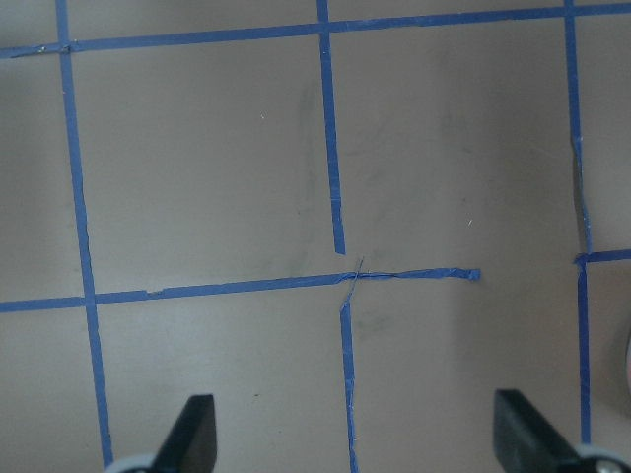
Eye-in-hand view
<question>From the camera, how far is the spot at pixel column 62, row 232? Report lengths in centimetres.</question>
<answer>I'd estimate 43.4 cm.</answer>
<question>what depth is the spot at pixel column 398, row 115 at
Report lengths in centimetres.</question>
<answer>The depth is 43.6 cm.</answer>
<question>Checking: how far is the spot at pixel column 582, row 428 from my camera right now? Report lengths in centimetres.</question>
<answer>The depth is 46.4 cm.</answer>
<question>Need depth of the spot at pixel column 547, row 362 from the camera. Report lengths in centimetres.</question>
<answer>Roughly 45.8 cm from the viewpoint.</answer>
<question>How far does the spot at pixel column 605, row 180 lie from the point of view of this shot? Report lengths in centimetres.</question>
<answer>Estimated at 44.6 cm.</answer>
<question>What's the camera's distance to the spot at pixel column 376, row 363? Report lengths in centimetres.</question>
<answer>Estimated at 45.3 cm.</answer>
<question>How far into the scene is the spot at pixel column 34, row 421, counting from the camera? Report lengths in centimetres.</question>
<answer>44.6 cm or so.</answer>
